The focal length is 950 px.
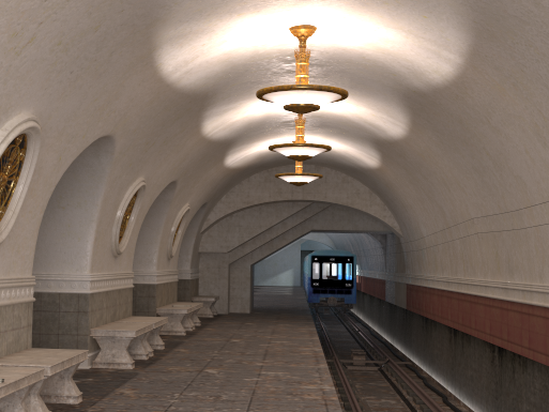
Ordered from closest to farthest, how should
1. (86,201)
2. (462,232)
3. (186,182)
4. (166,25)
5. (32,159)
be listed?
(32,159) < (166,25) < (86,201) < (462,232) < (186,182)

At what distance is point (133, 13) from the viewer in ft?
26.7

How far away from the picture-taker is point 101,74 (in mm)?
8934

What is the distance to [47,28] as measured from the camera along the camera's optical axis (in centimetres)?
706

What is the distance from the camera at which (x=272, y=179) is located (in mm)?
24865

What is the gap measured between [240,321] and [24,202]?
1459 cm

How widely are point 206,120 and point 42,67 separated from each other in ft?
22.7

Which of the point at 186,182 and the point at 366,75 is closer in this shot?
the point at 366,75

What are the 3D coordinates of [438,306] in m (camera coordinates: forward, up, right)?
(19.85, -2.06, 3.33)

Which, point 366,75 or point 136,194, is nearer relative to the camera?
point 366,75

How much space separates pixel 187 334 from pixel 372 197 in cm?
804

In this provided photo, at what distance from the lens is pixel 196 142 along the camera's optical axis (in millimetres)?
15607

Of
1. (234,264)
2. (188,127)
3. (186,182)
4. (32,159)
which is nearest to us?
(32,159)

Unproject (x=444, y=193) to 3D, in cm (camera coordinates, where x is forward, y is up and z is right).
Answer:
(1642, 22, 287)

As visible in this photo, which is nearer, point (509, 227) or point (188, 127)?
point (509, 227)

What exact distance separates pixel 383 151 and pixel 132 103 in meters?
8.37

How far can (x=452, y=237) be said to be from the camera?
1747cm

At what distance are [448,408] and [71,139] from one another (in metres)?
9.83

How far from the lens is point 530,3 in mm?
7547

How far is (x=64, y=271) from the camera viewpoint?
12.3m

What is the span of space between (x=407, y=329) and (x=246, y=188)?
5828 millimetres

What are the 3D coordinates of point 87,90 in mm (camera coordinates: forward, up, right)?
(8951, 1106, -1789)

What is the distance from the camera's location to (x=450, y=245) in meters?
17.9
